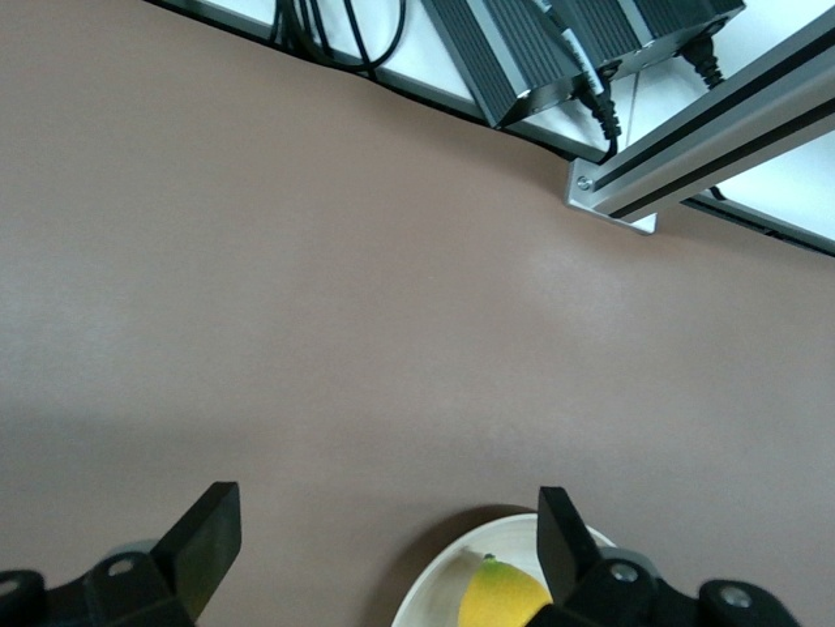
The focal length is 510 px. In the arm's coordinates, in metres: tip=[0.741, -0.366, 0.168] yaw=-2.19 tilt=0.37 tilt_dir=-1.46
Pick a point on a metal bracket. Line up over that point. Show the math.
Metal bracket: at (612, 209)
Spot straight below the gripper: (334, 457)
Offset right in the picture ≈ 0.211 m
Offset up in the picture ≈ 0.178 m
Picture right, in the arm's axes = (cos(yaw), sin(yaw)) = (cos(-2.19), sin(-2.19)) = (-0.580, -0.814)
Picture up, in the arm's axes = (-sin(yaw), cos(yaw)) = (0.814, -0.580)
Move = offset right * picture right + offset up * picture up = 0.211 * (-0.580, -0.814) + 0.178 * (0.814, -0.580) = (0.023, -0.275) m
Goal = tip + move = (0.741, -0.366) + (0.023, -0.275) = (0.764, -0.641) m
Distance to move = sqrt(0.023^2 + (-0.275)^2) = 0.276 m
Lined up before the move (within 0.02 m)? 0.276 >= 0.02, so no
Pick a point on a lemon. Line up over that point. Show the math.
Lemon: at (502, 598)
Spot straight below the gripper: (334, 457)
Offset right in the picture ≈ 0.090 m
Offset up in the picture ≈ -0.077 m
Picture right, in the arm's axes = (cos(yaw), sin(yaw)) = (cos(-2.19), sin(-2.19)) = (-0.580, -0.814)
Picture up, in the arm's axes = (-sin(yaw), cos(yaw)) = (0.814, -0.580)
Move = offset right * picture right + offset up * picture up = 0.090 * (-0.580, -0.814) + (-0.077) * (0.814, -0.580) = (-0.115, -0.029) m
Goal = tip + move = (0.741, -0.366) + (-0.115, -0.029) = (0.626, -0.395) m
Distance to move = sqrt((-0.115)^2 + (-0.029)^2) = 0.119 m
Lined up before the move (within 0.02 m)? 0.119 >= 0.02, so no
